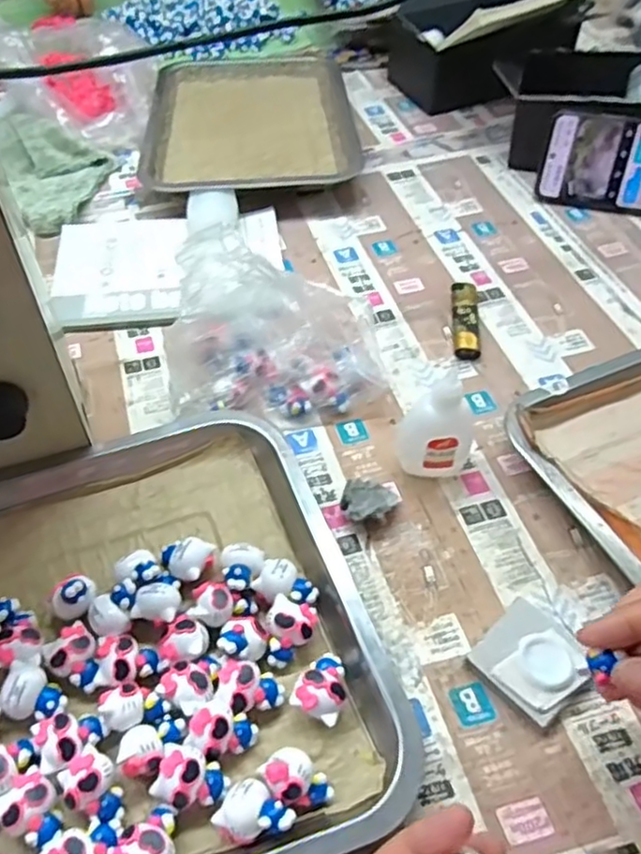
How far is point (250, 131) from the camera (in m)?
0.707
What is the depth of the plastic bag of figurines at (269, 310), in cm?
46.3
